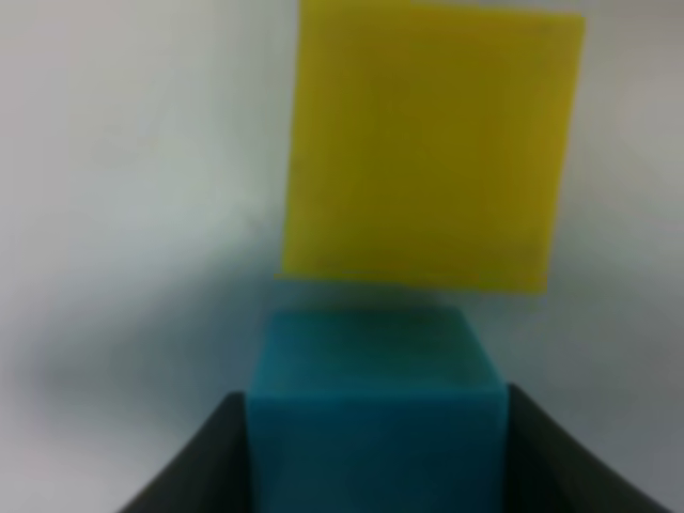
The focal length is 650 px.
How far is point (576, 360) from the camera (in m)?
0.140
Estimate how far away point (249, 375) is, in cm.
14.0
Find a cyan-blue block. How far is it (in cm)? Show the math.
Location: (378, 408)
Endpoints: (247, 410), (507, 410)
Size in pixels = 507 − 247 = 260 px
Actual size ≈ 4.3 cm
Depth = focal length × actual size ÷ size in pixels = 650 × 4.3 ÷ 260 = 10.8 cm
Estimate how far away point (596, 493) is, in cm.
9.8
